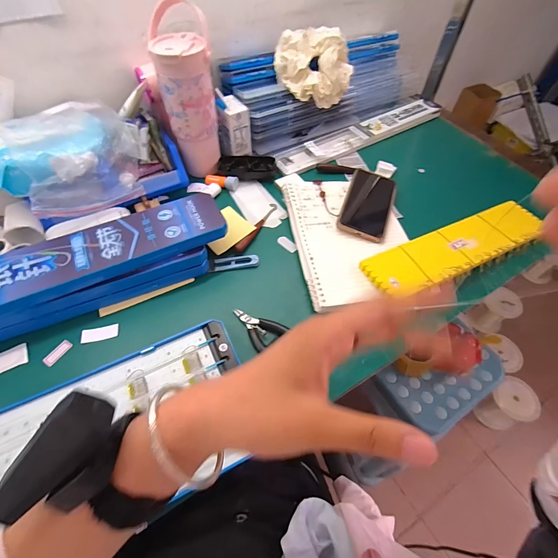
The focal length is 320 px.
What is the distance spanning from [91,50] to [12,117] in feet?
0.56

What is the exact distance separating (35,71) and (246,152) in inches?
14.10

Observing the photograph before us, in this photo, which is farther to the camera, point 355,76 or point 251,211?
point 355,76

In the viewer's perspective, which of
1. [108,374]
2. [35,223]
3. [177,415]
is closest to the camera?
[177,415]

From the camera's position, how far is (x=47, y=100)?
1.766ft

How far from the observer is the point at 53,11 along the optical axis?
18.71 inches

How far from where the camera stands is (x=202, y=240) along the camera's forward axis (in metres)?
0.46

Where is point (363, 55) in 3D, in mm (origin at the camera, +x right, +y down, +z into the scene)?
(194, -513, 726)

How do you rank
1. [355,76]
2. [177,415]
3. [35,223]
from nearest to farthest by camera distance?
[177,415] < [35,223] < [355,76]

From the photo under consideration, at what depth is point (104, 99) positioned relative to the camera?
590mm

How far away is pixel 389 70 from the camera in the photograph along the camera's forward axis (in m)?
0.73

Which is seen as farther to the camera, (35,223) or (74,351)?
(35,223)

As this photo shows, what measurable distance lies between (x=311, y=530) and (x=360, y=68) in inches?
33.97

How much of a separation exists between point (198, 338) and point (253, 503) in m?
0.23

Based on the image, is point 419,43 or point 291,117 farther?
point 419,43

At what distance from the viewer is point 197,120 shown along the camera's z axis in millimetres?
531

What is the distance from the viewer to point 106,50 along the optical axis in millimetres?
547

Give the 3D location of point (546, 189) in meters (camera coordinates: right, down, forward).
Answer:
(0.073, -0.025, 0.086)

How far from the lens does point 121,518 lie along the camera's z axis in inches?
7.81

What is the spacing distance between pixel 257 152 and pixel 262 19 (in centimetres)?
26.2

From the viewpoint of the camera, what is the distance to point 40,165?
438mm

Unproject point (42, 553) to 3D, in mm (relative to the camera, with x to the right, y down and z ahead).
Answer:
(-144, 167, 192)

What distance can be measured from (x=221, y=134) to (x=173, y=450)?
1.907 ft
